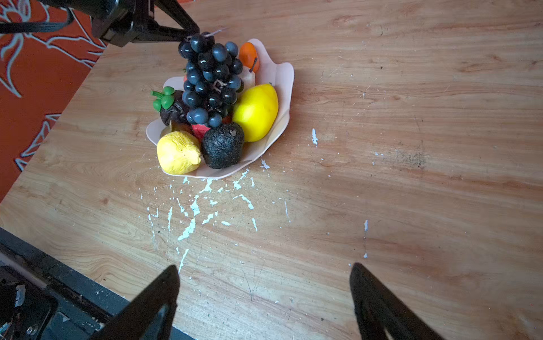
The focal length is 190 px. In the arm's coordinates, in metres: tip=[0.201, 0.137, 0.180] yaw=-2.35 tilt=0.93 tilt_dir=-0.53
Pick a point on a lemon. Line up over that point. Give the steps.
Lemon: pixel (256, 110)
Going straight down, the gripper lands at: (305, 262)
Gap right in the picture ≈ -0.043 m
Gap up in the picture ≈ 0.183 m
Picture right, in the arm's axes = (cos(yaw), sin(yaw)) = (cos(-2.35), sin(-2.35)) = (-0.703, -0.711)
Picture up, in the arm's axes = (-sin(yaw), cos(yaw)) = (0.711, -0.703)
Move = gap right × picture right + gap up × picture up = -0.043 × (-0.703, -0.711) + 0.183 × (0.711, -0.703) = (0.160, -0.098) m
Target = tip + move = (0.201, 0.137) + (0.160, -0.098) = (0.361, 0.039) m
Distance to move = √(0.160² + (-0.098)²) = 0.188 m
Lined up before moving (within 0.02 m)? 0.188 ≥ 0.02, so no
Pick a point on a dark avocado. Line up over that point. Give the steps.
Dark avocado: pixel (223, 146)
Going straight down, the gripper lands at: (305, 262)
Gap right in the picture ≈ -0.081 m
Gap up in the picture ≈ 0.127 m
Picture right, in the arm's axes = (cos(yaw), sin(yaw)) = (cos(-2.35), sin(-2.35)) = (-0.703, -0.711)
Picture up, in the arm's axes = (-sin(yaw), cos(yaw)) = (0.711, -0.703)
Move = gap right × picture right + gap up × picture up = -0.081 × (-0.703, -0.711) + 0.127 × (0.711, -0.703) = (0.147, -0.032) m
Target = tip + move = (0.201, 0.137) + (0.147, -0.032) = (0.348, 0.105) m
Distance to move = √(0.147² + (-0.032)²) = 0.150 m
Lined up before moving (within 0.02 m)? 0.150 ≥ 0.02, so no
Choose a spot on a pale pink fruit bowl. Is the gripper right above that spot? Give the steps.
Pale pink fruit bowl: pixel (287, 76)
Going straight down, the gripper lands at: (305, 262)
Gap right in the picture ≈ 0.003 m
Gap up in the picture ≈ 0.240 m
Picture right, in the arm's axes = (cos(yaw), sin(yaw)) = (cos(-2.35), sin(-2.35)) = (-0.703, -0.711)
Picture up, in the arm's axes = (-sin(yaw), cos(yaw)) = (0.711, -0.703)
Move = gap right × picture right + gap up × picture up = 0.003 × (-0.703, -0.711) + 0.240 × (0.711, -0.703) = (0.169, -0.171) m
Target = tip + move = (0.201, 0.137) + (0.169, -0.171) = (0.370, -0.034) m
Distance to move = √(0.169² + (-0.171)²) = 0.240 m
Lined up (within 0.02 m)? 0.240 ≥ 0.02, so no
